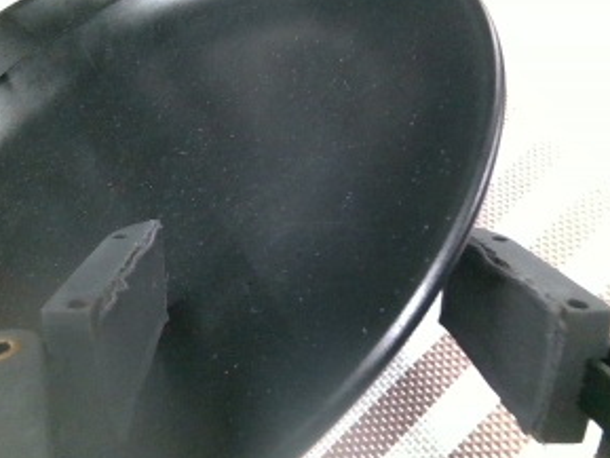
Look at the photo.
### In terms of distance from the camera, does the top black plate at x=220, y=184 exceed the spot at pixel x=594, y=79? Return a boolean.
false

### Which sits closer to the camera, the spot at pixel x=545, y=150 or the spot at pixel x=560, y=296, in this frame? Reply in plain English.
Should be the spot at pixel x=560, y=296.

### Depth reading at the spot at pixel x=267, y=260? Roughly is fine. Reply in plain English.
It's roughly 0.12 meters from the lens.

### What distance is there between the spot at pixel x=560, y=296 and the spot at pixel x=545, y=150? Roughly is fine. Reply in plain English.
Roughly 0.12 meters.

